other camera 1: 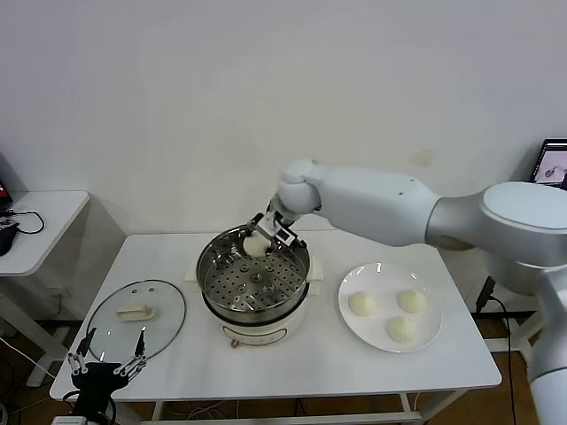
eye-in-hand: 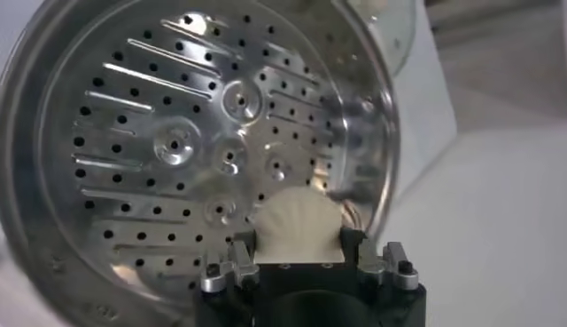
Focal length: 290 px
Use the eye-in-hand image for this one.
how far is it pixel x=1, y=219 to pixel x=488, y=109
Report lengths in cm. 90.6 cm
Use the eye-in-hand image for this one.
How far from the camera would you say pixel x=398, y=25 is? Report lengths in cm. 56.4 cm
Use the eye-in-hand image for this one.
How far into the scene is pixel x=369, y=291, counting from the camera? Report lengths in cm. 14.7 cm
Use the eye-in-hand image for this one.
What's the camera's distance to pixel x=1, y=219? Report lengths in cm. 16.1 cm
